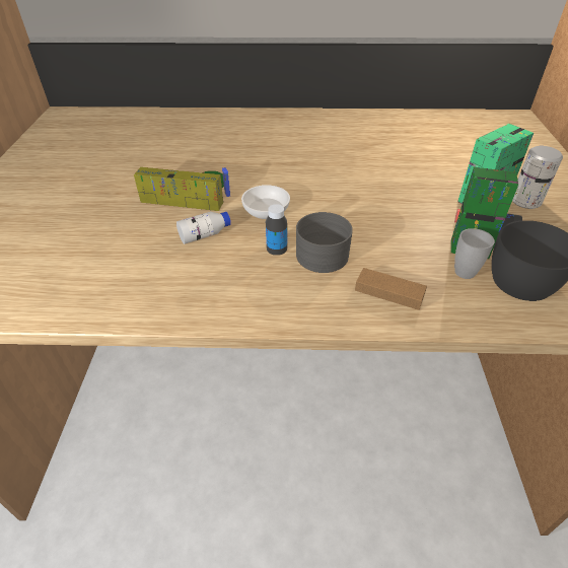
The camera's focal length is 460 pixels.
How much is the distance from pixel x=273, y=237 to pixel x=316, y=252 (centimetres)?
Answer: 9.7 cm
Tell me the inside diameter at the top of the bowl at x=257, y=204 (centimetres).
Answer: 9.9 cm
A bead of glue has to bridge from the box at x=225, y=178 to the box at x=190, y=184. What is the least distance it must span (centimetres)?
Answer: 2.3 cm
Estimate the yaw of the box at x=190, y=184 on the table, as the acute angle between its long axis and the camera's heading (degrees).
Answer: 79 degrees
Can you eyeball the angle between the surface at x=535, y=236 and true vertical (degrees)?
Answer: 4 degrees
